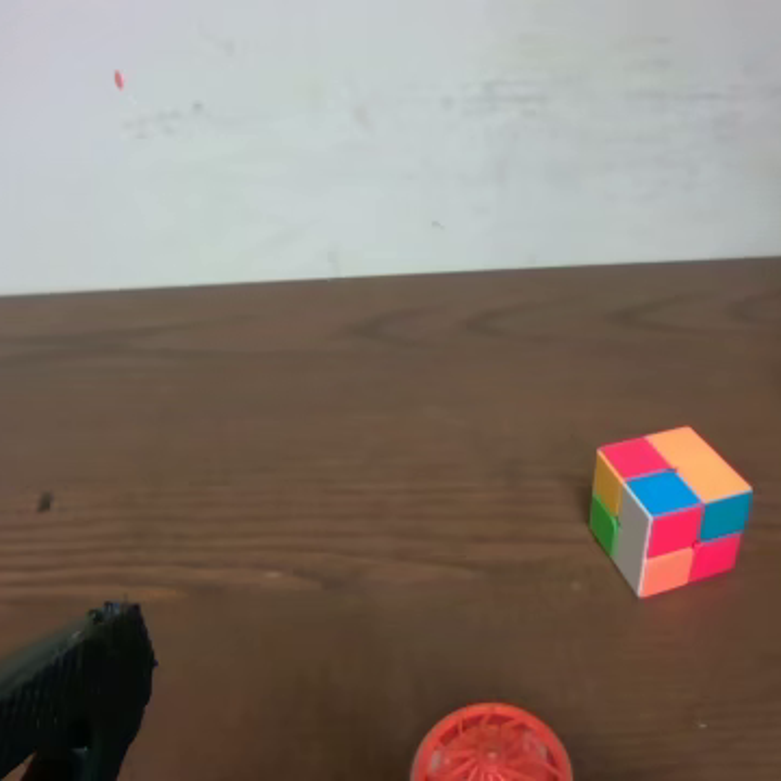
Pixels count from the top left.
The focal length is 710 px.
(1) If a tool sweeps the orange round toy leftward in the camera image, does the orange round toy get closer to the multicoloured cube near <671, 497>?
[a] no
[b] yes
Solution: a
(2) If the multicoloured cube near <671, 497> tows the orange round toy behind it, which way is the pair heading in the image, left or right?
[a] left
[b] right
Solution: b
